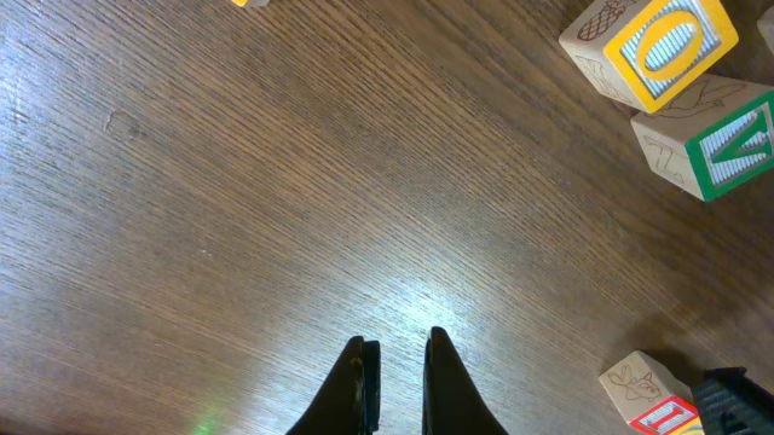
- Must the jaws be moved left so they line up with the cube @ x=643, y=44?
- no
- Determine if the end effector, advanced 10 centimetres along its pointing direction, would still be short of the cube @ x=643, y=44.
- no
- For pointing straight at the cube @ x=643, y=44, is the needed shift up or down in the camera frame?
- up
